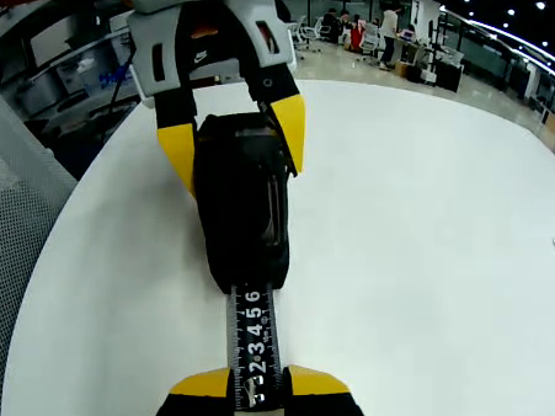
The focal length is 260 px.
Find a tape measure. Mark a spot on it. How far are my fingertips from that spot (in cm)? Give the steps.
Where the fingertips would meet: pixel (269, 365), depth ~ 12.5 cm
Tape measure: pixel (255, 366), depth ~ 11.6 cm
Forward = object depth - fingertip depth = 11.6 - 12.5 = -0.9 cm
Right of the fingertips ~ -0.7 cm
Down from the fingertips ~ -0.4 cm
Distance = sqrt(forward**2 + right**2 + down**2) = sqrt((-0.9)**2 + (-0.7)**2 + (-0.4)**2) = 1.2 cm
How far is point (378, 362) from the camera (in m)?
0.12
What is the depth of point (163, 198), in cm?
21.7
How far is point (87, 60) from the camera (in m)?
0.70
